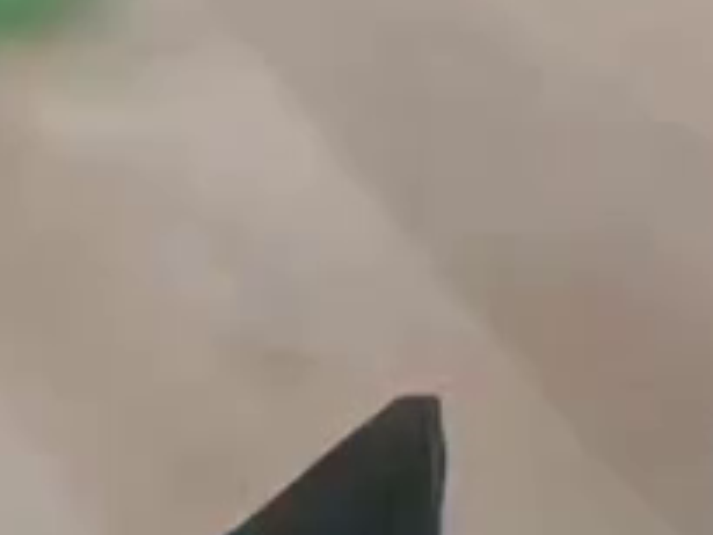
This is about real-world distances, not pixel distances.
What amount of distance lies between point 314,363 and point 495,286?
4.2 cm

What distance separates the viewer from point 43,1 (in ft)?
0.853

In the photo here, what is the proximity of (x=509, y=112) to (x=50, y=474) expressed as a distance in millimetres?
128

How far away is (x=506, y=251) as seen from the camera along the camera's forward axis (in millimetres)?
241

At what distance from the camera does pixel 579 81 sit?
0.239 meters

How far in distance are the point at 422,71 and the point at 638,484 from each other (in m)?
0.100

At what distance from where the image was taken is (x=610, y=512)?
9.31 inches

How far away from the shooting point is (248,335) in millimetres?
251

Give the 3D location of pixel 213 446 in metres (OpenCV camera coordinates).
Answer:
(-0.030, 0.039, 0.252)

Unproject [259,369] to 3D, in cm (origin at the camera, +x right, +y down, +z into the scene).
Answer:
(-2.0, 2.2, 25.1)

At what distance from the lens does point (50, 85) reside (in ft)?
0.853

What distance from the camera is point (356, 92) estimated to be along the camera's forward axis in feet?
0.812

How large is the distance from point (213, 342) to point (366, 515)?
0.177 metres

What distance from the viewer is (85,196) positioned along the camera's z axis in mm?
258

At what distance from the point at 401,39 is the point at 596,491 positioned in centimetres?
10.6

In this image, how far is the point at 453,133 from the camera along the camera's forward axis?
24.4 centimetres

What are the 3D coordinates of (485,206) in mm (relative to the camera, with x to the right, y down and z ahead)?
(28, -13, 242)

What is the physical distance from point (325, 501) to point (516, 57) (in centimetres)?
17.5
